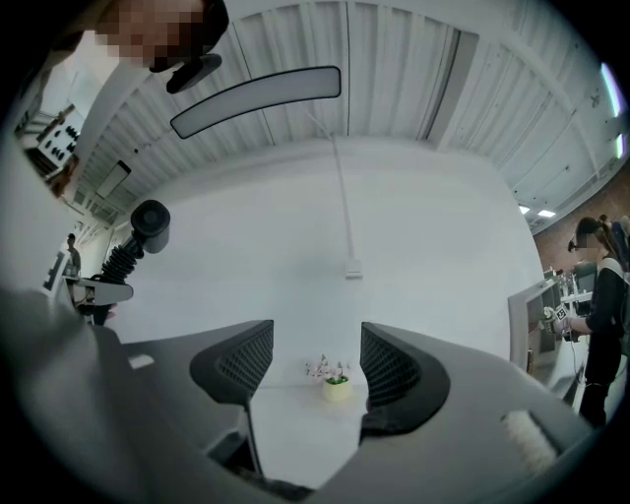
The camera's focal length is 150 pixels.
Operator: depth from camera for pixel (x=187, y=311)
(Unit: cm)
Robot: 77.0
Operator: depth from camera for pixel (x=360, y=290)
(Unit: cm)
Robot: 70.5
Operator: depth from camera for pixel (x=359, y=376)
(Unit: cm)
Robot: 55.9
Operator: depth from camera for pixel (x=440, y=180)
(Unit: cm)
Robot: 89.3
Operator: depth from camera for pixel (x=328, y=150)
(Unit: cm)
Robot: 111.3
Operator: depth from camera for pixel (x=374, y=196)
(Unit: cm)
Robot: 89.2
